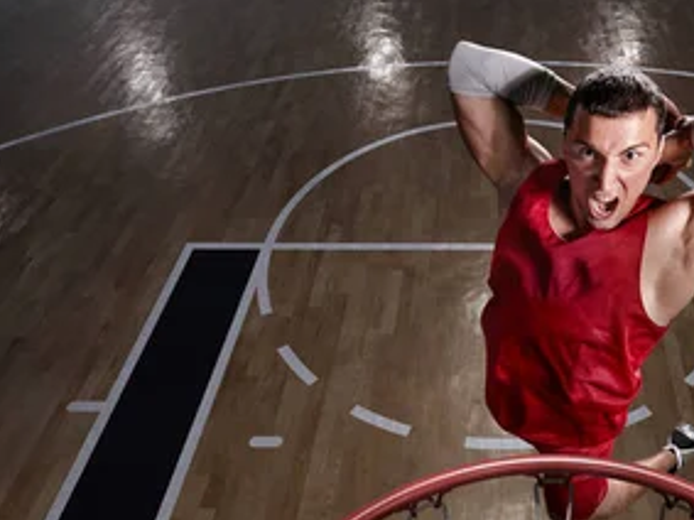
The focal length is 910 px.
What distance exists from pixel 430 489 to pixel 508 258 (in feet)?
2.39

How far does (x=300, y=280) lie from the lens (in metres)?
5.48

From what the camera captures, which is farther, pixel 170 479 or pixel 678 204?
pixel 170 479

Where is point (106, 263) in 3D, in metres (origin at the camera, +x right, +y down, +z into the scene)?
(-1.42, 0.02, 5.82)

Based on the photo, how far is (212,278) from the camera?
219 inches

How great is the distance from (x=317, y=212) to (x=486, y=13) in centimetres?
363

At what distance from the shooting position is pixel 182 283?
5.55 m

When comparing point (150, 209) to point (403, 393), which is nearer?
point (403, 393)

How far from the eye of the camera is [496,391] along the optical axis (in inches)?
123

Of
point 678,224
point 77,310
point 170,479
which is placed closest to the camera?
point 678,224

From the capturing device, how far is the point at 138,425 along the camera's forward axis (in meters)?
4.64

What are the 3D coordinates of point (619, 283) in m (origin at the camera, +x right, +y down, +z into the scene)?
(0.82, 0.07, 2.65)

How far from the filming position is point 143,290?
18.2ft

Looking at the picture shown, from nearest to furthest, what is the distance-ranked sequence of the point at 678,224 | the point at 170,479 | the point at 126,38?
the point at 678,224, the point at 170,479, the point at 126,38

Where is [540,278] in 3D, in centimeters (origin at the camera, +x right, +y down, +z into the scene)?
(59, 6, 272)

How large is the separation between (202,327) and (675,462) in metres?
2.66

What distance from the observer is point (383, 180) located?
6342 mm

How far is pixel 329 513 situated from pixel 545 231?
1.98m

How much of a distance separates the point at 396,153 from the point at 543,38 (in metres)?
2.36

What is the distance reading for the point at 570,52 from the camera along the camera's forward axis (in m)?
7.75

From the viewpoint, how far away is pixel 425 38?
830 cm

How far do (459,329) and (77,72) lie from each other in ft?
15.5

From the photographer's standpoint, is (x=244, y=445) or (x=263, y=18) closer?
(x=244, y=445)
